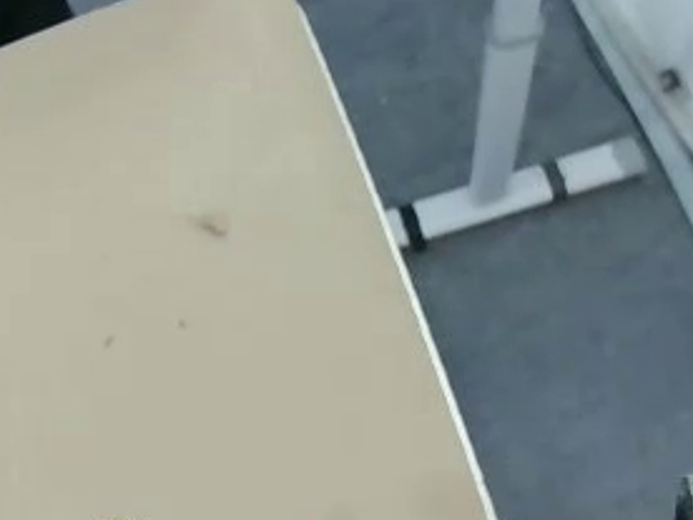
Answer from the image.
What distance separates the surface at (556, 460) from the camera? Use cm. Tell me briefly.
=> The depth of the surface at (556, 460) is 111.9 cm.
Less than 30 cm from the camera: is that where the surface at (217, 134) is? (yes/no)
=> No
As seen in the photo, which lies farther from the camera: the surface at (76, 516) or the surface at (593, 157)? Use a full sentence.
=> In this photo, of the surface at (76, 516) and the surface at (593, 157), the more distant one is the surface at (593, 157).
In this picture, how far from the camera is the surface at (654, 378)? Use cm. Use a full sentence.
=> The range from the camera to the surface at (654, 378) is 116.4 cm.
Quick check: how far is the surface at (654, 378) from the surface at (505, 342)? Use cm. Use a full sentence.
=> The distance separating the surface at (654, 378) and the surface at (505, 342) is roughly 20.9 cm.
So how far away from us is the surface at (543, 393) in this picture? Use cm. Use a full sentence.
=> The surface at (543, 393) appears at a camera distance of 115.4 cm.
Under 200 cm from the camera, the surface at (505, 342)? (yes/no)
=> Yes
